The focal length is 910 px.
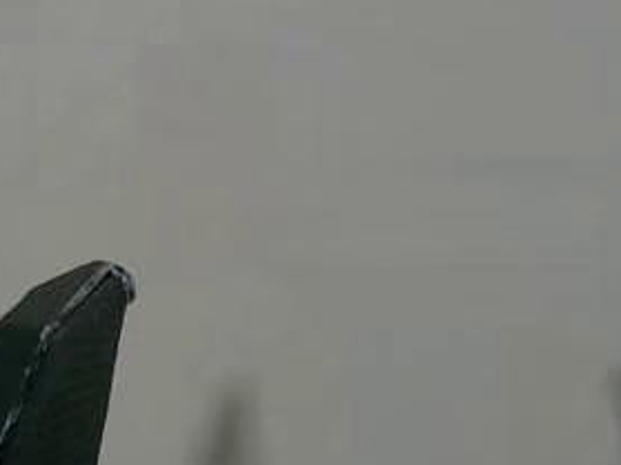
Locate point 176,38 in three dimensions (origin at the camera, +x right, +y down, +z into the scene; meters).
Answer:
(-0.035, -0.050, 0.234)

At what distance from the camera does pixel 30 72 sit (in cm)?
23.9

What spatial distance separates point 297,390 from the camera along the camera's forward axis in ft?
0.557

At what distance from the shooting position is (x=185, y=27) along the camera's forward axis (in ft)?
0.774

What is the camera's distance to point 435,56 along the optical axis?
0.690 ft

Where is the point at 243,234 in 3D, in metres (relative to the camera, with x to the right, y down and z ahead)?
(-0.014, 0.000, 0.191)

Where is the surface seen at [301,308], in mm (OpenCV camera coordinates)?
(-2, 14, 178)

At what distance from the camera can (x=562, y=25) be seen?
206 mm

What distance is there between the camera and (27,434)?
7.8 centimetres

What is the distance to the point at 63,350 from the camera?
87 millimetres

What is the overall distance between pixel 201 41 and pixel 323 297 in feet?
0.286

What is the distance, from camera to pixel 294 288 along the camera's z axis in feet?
0.593

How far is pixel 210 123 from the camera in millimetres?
213
